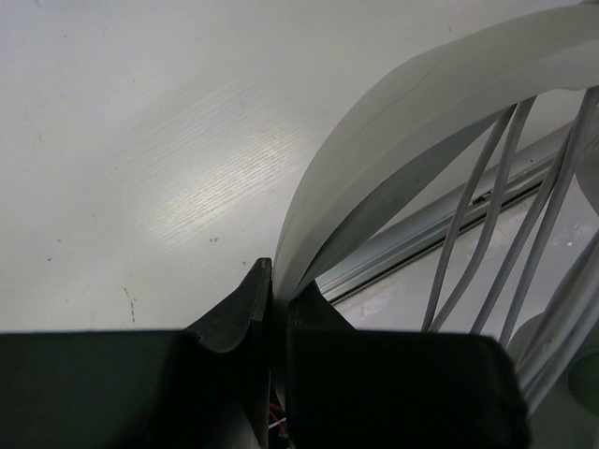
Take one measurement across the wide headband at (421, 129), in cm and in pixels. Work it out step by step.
True size ≈ 2.8 cm
Opposite edges: (385, 77), (446, 165)
Size in the image = √((446 - 385)² + (165 - 77)²) = 107 px
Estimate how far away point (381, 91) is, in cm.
9.5
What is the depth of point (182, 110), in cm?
36.9
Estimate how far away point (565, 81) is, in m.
0.071
